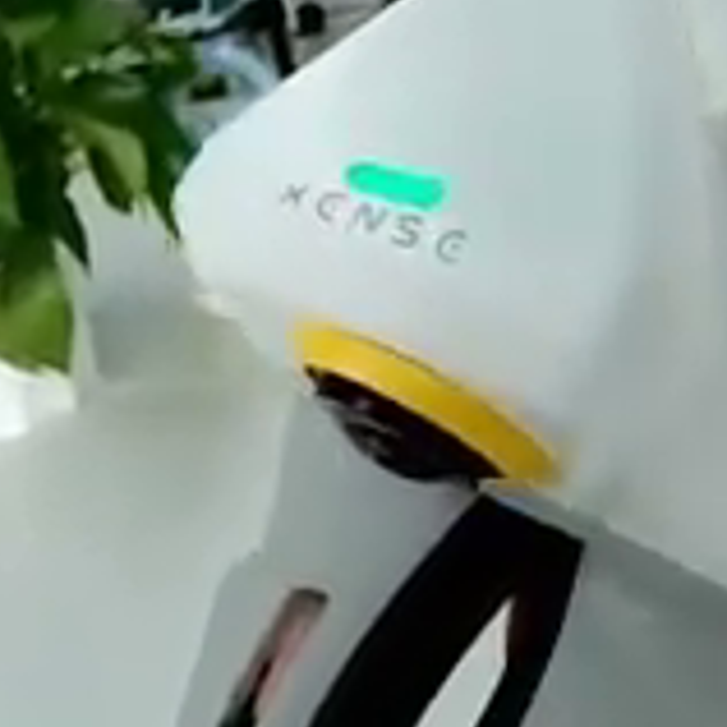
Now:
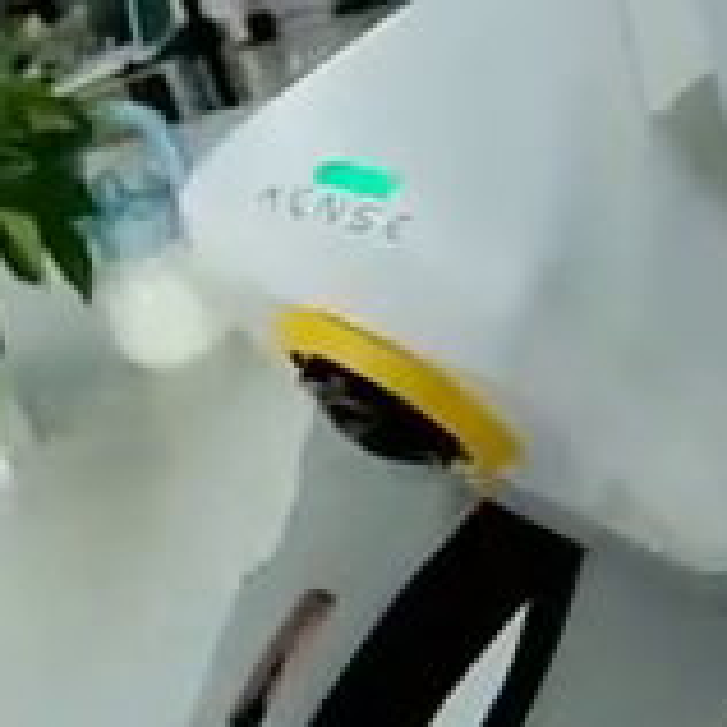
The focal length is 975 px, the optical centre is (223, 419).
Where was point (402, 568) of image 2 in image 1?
moved
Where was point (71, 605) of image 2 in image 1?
[147, 542]
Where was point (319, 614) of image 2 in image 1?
moved
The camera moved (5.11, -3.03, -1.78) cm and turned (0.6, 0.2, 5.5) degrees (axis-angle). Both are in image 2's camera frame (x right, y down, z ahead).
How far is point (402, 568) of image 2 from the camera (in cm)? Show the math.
Match in image 1: it moved, so can't triangulate
Estimated depth ≈ 14.7 cm
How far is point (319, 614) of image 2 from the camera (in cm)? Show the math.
Match in image 1: it moved, so can't triangulate
Estimated depth ≈ 15.6 cm
